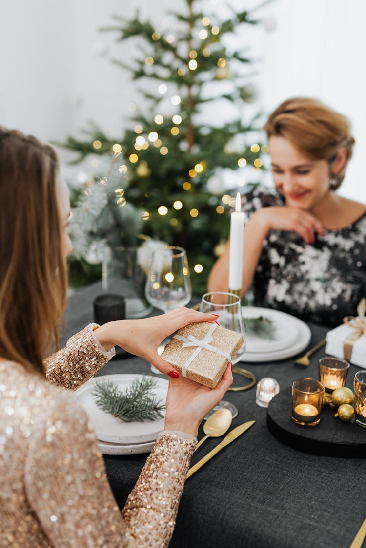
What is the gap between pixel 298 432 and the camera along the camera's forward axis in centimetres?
96

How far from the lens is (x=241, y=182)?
8.70 feet

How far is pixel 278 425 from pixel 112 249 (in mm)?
687

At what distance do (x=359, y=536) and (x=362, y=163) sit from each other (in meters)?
2.36

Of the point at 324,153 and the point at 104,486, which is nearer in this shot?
the point at 104,486

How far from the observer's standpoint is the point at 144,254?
4.82 feet

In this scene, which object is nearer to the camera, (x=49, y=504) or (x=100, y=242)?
(x=49, y=504)

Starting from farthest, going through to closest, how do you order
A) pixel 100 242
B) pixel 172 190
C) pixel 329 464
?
pixel 172 190 > pixel 100 242 > pixel 329 464

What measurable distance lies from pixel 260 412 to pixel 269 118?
111 centimetres

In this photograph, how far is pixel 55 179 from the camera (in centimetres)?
73

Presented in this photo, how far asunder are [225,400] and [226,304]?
21cm

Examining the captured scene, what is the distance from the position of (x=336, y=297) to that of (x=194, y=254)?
112 centimetres

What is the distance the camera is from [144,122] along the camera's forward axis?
2.61 meters

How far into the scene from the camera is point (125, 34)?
8.08 ft

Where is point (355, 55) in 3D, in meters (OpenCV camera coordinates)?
(0.86, -1.09, 2.68)

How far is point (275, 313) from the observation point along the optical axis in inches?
60.2

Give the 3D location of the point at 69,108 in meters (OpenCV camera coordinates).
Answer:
(-0.81, -1.18, 3.83)

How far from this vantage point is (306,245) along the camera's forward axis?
1.85 metres

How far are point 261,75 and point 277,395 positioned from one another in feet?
7.92

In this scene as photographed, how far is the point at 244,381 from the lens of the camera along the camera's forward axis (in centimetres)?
121

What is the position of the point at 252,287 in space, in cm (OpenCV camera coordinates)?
(26, 5, 202)

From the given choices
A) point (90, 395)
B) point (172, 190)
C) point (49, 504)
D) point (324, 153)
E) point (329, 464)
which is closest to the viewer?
point (49, 504)

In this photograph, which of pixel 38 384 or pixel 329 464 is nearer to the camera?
pixel 38 384
